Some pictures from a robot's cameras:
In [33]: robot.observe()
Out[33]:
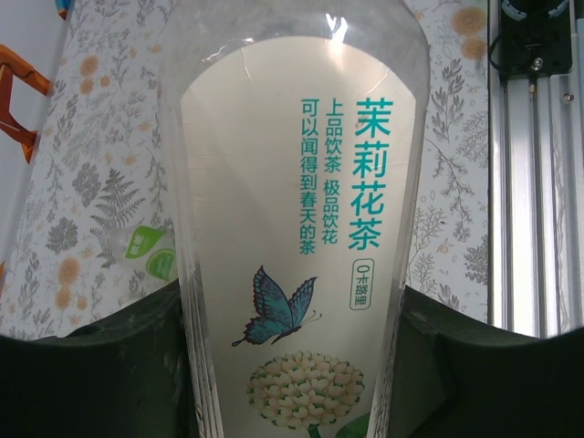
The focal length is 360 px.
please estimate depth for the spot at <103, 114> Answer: 59.2 cm
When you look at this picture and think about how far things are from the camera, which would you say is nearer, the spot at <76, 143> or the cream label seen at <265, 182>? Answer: the cream label seen at <265, 182>
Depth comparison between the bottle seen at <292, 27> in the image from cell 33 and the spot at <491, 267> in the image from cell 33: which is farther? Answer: the spot at <491, 267> in the image from cell 33
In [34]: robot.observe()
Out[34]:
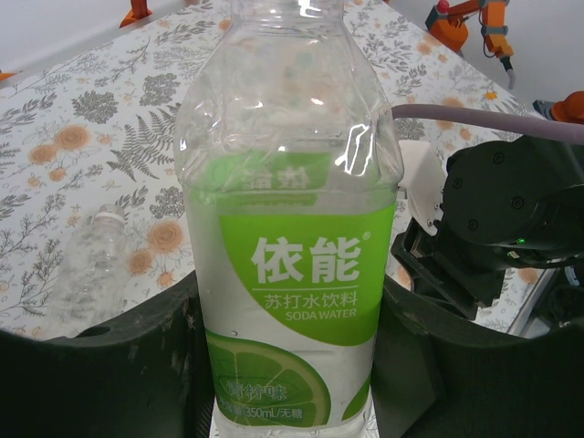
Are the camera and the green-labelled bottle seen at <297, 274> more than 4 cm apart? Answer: yes
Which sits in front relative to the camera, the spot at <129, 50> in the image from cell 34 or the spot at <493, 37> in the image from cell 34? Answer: the spot at <129, 50> in the image from cell 34
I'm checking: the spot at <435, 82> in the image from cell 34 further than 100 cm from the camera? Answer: no
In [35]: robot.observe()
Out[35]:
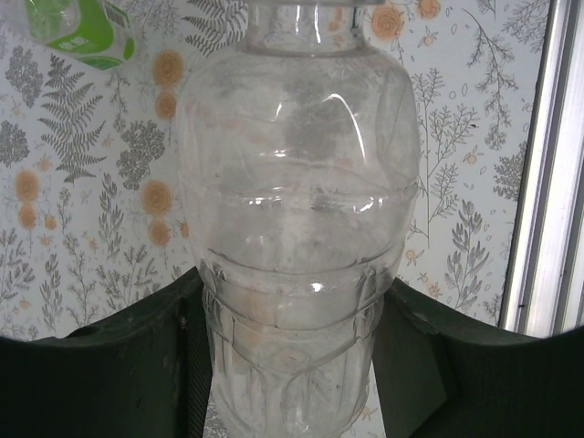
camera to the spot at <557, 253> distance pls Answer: 32.5 cm
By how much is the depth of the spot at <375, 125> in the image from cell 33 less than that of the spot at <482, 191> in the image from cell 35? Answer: 27.1 cm
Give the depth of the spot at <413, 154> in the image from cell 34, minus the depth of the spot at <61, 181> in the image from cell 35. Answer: -17.4 cm
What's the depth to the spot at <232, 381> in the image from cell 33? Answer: 8.8 cm
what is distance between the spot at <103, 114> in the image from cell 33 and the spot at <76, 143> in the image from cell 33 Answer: 6.8 cm
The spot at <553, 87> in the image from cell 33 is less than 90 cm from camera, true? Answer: yes
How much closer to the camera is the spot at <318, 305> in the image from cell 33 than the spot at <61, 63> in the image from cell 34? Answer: 45.0 cm
